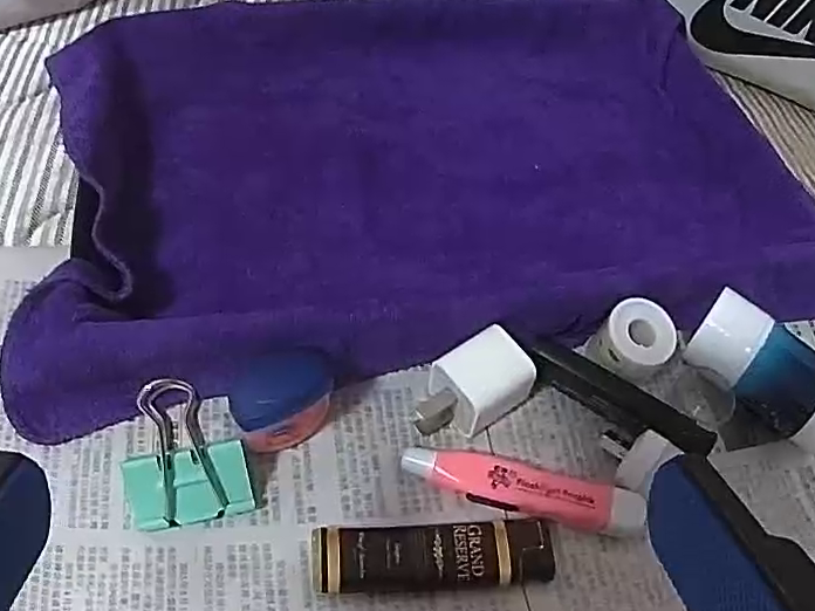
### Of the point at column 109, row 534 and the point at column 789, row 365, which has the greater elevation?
The point at column 789, row 365.

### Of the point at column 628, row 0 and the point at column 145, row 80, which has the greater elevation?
The point at column 628, row 0.

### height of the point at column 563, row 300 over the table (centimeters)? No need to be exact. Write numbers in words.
Three centimetres.

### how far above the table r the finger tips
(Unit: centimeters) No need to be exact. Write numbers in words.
Eleven centimetres.

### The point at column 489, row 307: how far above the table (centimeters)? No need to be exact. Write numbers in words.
Three centimetres.

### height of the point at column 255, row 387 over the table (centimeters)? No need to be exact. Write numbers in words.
Three centimetres.

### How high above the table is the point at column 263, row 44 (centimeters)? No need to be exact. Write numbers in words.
Two centimetres.

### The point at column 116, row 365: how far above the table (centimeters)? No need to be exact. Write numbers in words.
Three centimetres.

